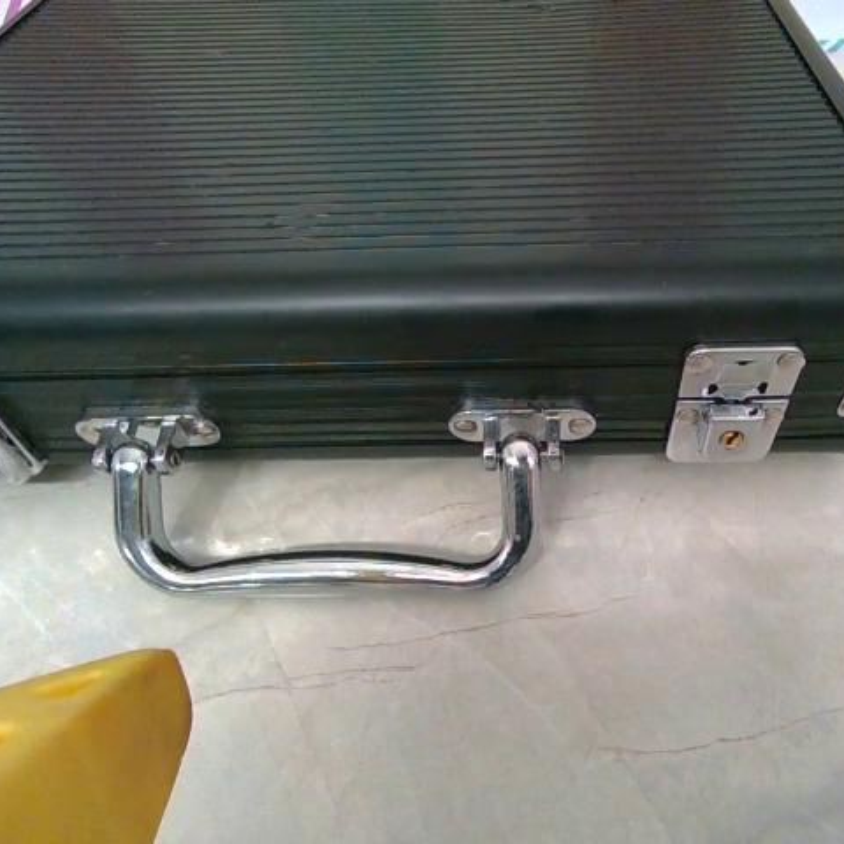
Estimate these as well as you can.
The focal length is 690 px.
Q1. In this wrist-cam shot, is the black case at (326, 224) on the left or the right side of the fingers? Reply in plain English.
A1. left

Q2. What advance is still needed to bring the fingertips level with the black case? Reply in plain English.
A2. That'd be 10.2cm.

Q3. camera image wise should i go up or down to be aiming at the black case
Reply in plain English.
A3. Move up in the image.

